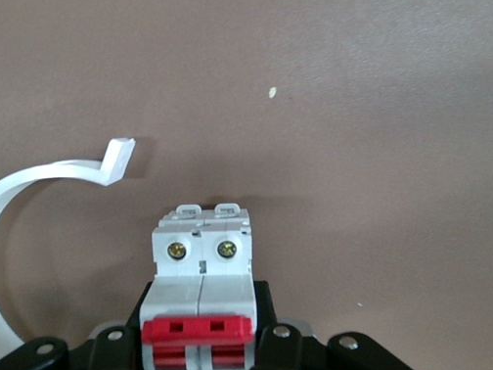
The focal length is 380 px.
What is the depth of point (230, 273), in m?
0.139
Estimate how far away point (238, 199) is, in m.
0.188
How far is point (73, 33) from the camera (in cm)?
18.2
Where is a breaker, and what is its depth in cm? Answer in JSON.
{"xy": [200, 283], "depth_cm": 13.4}
